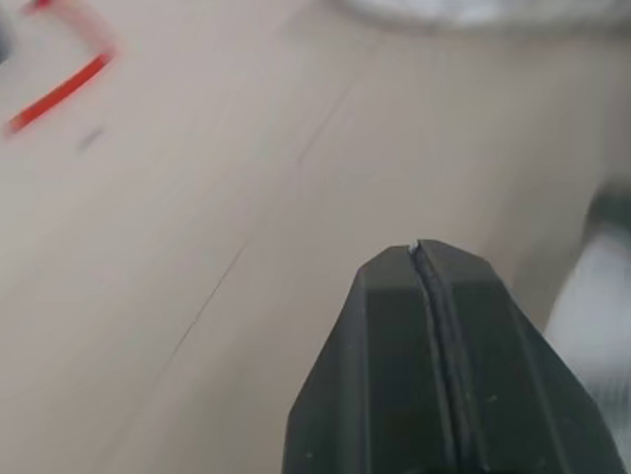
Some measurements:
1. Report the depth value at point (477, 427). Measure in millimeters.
59 mm
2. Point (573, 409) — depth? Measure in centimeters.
6.1 cm
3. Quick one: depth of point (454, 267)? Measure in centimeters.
7.7 cm
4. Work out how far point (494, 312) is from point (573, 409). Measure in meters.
0.013 m
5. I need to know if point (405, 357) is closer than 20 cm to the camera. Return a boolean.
True
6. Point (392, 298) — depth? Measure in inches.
2.9 in
